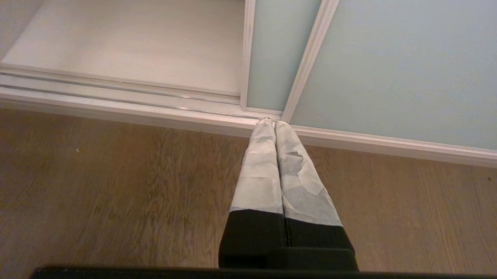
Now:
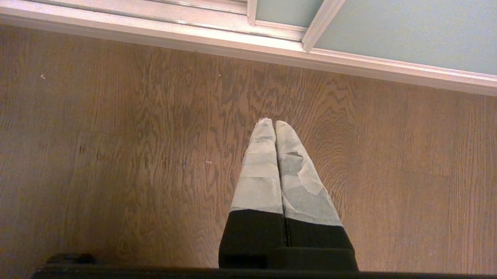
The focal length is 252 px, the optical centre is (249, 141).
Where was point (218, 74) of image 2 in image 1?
[217, 147]
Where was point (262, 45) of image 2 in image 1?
[251, 124]
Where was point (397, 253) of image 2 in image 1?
out of view
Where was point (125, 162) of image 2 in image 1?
[133, 221]
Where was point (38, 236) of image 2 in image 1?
out of view
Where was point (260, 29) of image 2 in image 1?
[250, 113]
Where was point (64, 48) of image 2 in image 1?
[99, 129]
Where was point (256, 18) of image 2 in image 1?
[247, 105]
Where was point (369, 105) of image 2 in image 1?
[340, 169]
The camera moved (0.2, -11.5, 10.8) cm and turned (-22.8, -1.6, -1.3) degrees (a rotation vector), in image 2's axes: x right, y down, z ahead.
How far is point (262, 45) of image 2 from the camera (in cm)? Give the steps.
Match in image 1: (251, 124)
Lens distortion: small
With the camera's turn undone = (251, 124) rotated by (22.8, 1.6, 1.3) degrees = (260, 15)
Disparity in y = 15 − 45 = -30 px
Pixels from centre = 15 − 141 = -126 px
Depth = (focal length × move down − pixels from centre × move ahead) / disparity = (252 × (-11.5) − (-126) × 10.8) / (-30) = (-2898 − (-1360.8)) / (-30) = -1537.2 / (-30) = 51.2 cm
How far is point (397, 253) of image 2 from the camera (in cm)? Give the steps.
Match in image 1: out of view, so can't triangulate
Depth by eye ≈ 58.9 cm
